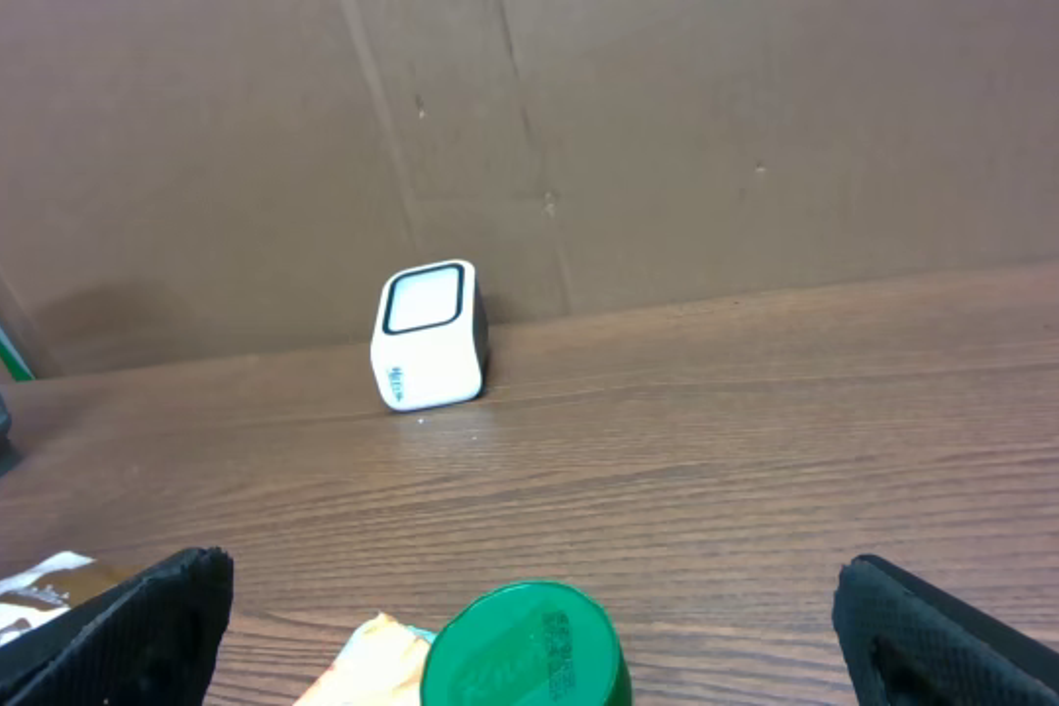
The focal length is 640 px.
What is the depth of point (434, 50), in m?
0.565
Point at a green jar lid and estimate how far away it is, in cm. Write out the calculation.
Pixel: (526, 650)
Endpoints: (434, 644), (618, 644)
Span in the image = 618 - 434 = 184 px
Real span ≈ 6.2 cm
Distance from the camera = focal length × real span / span in the image = 640 × 6.2 / 184 = 21.6 cm
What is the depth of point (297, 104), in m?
0.621
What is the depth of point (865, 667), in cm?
8.6
